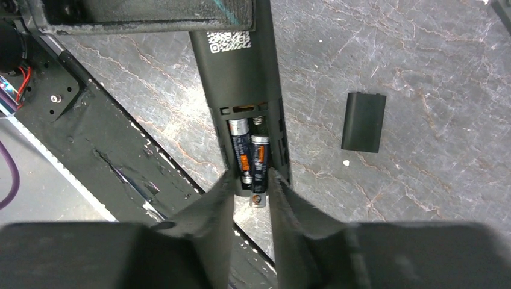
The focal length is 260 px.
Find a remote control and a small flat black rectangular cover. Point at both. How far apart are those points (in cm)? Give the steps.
Remote control: at (238, 78), depth ≈ 12.3 cm
Small flat black rectangular cover: at (363, 122), depth ≈ 27.9 cm
Offset across the image ≈ 12.5 cm
Depth offset = 27.9 − 12.3 = 15.6 cm
Straight-line distance = √(offset across the image² + depth offset²) = √(12.5² + 15.6²) = 20.0 cm
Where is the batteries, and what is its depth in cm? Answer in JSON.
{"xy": [260, 162], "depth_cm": 14.6}
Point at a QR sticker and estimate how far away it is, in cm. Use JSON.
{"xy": [228, 41], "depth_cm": 11.6}
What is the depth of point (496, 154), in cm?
27.1
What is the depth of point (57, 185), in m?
0.352
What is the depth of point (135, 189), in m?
0.335
